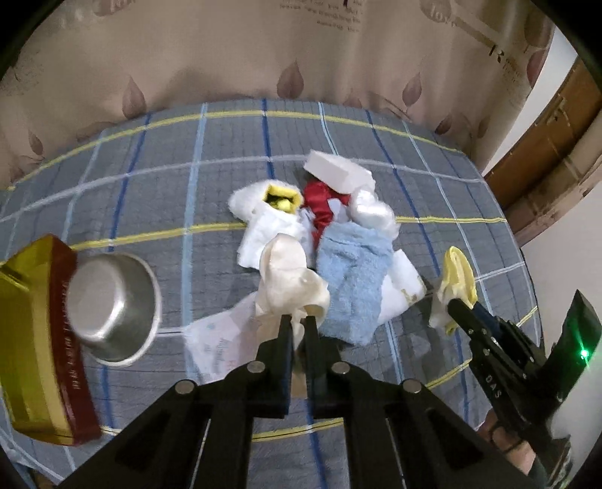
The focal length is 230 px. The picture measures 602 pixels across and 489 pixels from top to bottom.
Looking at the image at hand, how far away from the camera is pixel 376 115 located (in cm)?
39.2

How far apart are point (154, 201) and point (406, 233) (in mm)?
331

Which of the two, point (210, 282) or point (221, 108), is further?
point (221, 108)

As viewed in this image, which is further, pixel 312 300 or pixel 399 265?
pixel 399 265

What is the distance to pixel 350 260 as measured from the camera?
206 mm

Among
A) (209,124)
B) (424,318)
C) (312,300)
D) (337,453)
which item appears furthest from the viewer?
(209,124)

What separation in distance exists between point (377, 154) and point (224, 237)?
285mm

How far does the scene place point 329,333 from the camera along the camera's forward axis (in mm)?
192

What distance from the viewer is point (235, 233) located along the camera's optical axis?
0.802ft

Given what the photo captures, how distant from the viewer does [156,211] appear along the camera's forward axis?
9.30 inches

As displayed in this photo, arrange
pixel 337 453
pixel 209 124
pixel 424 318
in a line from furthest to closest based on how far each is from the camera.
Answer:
1. pixel 209 124
2. pixel 424 318
3. pixel 337 453

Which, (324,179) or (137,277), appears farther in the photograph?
(324,179)

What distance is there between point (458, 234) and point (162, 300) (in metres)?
0.429

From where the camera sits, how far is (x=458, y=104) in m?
0.368

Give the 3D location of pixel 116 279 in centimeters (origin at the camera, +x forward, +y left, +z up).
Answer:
(16.1, 16.3, -1.8)

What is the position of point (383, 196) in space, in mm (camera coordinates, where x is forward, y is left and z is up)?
(309, -125, 91)

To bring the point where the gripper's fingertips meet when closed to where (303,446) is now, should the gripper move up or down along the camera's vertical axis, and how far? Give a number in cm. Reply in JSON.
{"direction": "down", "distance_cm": 14.1}

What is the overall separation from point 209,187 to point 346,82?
12.61 inches

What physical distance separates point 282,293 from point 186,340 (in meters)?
0.119

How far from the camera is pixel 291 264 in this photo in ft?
0.472

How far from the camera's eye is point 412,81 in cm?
33.0

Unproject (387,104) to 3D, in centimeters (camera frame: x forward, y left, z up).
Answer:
(39.1, -19.5, 33.3)

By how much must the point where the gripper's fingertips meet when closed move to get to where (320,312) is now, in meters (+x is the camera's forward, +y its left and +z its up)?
(0.005, -0.014, 0.003)

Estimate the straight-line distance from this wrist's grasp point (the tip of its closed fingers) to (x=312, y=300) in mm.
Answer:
15

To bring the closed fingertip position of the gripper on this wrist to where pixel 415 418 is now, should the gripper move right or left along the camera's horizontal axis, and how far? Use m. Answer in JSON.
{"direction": "right", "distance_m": 0.034}

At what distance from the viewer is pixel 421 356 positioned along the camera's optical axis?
0.721 ft

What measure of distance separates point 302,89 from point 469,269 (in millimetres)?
387
